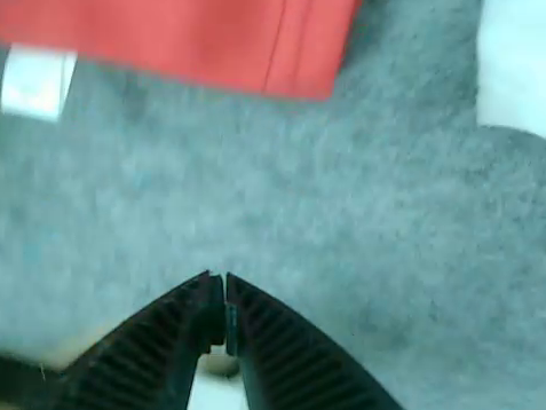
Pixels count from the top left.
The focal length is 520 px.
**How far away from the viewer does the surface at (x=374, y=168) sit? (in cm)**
about 18 cm

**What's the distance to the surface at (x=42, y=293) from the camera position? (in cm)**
about 22 cm

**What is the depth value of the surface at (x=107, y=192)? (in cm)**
about 19 cm

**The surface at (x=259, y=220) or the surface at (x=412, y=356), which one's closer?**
the surface at (x=259, y=220)

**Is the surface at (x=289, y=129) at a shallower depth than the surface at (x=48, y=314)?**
yes

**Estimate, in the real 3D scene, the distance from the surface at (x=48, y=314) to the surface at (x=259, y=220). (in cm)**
about 11 cm

